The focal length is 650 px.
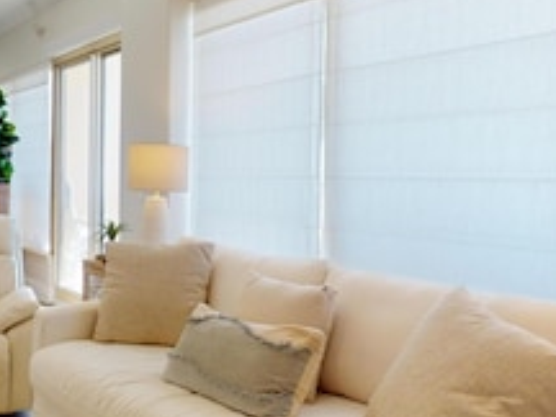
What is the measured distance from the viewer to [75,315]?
9.38 feet

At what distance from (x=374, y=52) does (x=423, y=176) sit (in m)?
0.62

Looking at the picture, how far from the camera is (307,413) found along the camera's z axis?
2.09m

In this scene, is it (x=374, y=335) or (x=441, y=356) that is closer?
(x=441, y=356)

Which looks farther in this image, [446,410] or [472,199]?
[472,199]

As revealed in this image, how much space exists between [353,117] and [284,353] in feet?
4.43

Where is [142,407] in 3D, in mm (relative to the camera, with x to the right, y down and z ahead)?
(-456, 660, 2065)

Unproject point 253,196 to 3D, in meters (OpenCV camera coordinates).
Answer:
(-0.16, -0.06, 3.57)

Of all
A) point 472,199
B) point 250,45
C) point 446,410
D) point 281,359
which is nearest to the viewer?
point 446,410

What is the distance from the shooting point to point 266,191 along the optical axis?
138 inches

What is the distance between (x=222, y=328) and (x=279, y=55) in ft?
5.61

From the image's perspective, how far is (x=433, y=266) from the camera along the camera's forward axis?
8.93 feet

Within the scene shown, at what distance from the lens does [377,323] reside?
2.26 m

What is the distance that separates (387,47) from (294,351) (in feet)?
4.83

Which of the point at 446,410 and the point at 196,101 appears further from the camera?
the point at 196,101

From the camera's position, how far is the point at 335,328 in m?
2.37

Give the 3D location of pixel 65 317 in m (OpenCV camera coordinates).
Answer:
(-0.98, 0.50, 2.83)

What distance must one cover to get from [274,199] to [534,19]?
148cm

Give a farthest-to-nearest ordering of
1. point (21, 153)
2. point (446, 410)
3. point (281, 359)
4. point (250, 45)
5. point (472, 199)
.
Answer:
point (21, 153) > point (250, 45) > point (472, 199) > point (281, 359) > point (446, 410)

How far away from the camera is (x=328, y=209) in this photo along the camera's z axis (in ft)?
10.5

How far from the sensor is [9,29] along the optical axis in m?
6.48

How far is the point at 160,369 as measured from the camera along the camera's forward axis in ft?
7.91

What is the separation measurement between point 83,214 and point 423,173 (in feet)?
11.5
